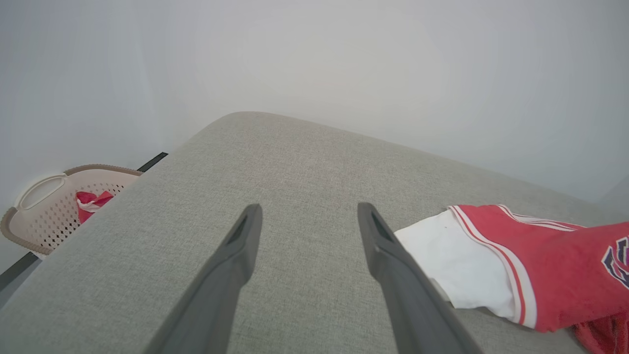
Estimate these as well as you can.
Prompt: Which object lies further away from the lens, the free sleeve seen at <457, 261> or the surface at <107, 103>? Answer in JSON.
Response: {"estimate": "surface at <107, 103>"}

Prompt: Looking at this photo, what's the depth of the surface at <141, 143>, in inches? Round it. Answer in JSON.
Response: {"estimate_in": 30}

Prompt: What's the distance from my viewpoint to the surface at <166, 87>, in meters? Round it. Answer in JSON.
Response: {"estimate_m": 0.70}

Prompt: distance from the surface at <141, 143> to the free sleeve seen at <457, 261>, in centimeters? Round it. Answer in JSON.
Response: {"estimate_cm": 89}

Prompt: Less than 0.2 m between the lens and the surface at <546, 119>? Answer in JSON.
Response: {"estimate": false}

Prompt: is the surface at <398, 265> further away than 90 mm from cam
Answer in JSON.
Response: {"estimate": false}

